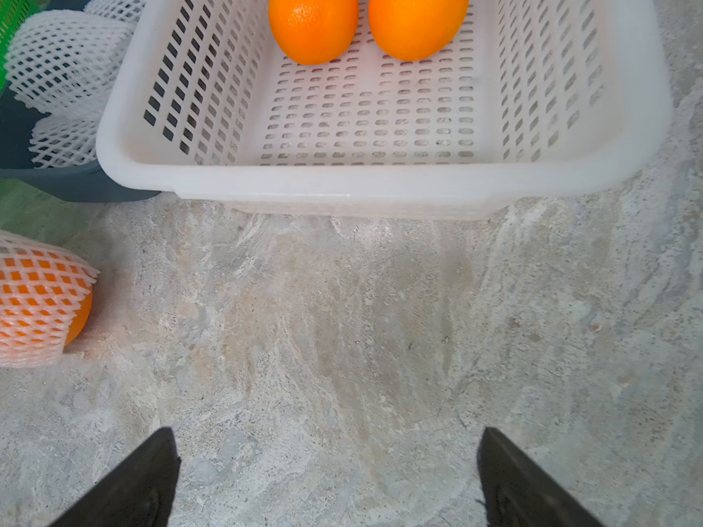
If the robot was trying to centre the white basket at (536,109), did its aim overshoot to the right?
no
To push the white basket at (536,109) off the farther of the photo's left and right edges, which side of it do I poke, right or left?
right
